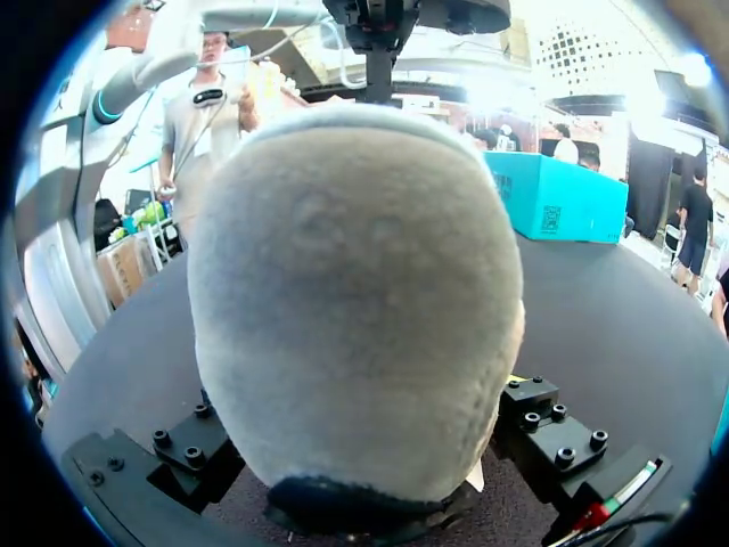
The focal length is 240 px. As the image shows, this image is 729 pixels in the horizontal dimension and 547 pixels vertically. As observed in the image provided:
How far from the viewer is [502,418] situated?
64 mm

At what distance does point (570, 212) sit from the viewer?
0.305 metres

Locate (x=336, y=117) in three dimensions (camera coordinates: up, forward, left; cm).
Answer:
(3.2, 3.9, 0.9)

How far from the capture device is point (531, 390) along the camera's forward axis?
64mm

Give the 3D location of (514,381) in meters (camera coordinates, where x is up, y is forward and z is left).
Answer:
(-0.037, 0.073, -0.049)

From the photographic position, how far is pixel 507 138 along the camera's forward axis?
3794mm

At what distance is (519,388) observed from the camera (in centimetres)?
6.7

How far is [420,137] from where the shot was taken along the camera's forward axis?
4.0 cm

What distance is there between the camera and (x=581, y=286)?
0.204m

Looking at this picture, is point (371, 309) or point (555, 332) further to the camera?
point (555, 332)

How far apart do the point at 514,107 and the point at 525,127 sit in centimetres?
54.5

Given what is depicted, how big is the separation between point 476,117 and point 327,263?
6.092 m

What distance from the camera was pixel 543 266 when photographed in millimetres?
250

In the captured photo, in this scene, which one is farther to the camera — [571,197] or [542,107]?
[542,107]

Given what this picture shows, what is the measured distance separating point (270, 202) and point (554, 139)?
6.394 m

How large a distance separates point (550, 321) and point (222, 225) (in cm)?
21.7

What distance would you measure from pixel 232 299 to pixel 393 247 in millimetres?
32

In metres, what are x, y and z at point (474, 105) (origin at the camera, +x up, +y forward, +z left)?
(4.019, 4.121, -2.146)

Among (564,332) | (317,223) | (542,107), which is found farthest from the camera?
(542,107)

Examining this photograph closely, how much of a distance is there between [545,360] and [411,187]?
15.6 cm

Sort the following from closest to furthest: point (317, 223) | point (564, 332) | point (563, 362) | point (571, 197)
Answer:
point (317, 223) < point (563, 362) < point (564, 332) < point (571, 197)

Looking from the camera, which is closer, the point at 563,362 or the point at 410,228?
the point at 410,228

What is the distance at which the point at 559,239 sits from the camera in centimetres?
33.1
